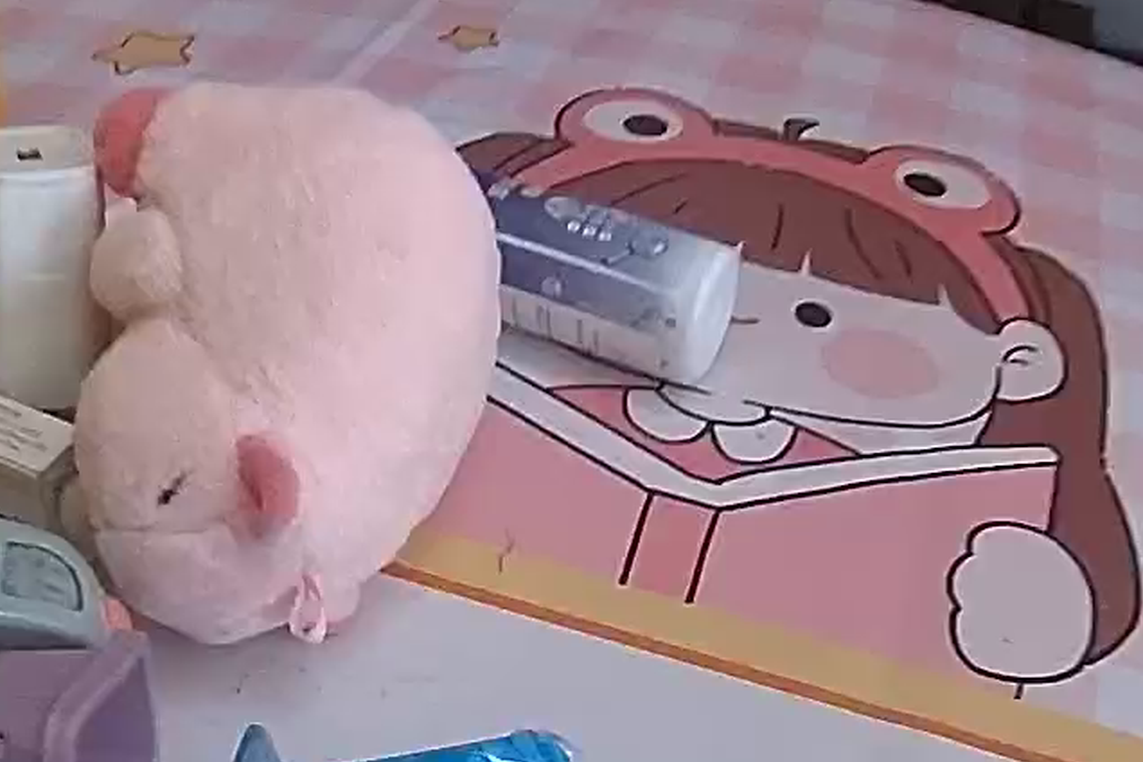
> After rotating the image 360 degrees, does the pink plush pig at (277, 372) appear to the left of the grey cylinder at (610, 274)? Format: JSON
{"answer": "yes"}
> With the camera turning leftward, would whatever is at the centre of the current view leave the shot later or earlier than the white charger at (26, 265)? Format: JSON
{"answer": "earlier"}
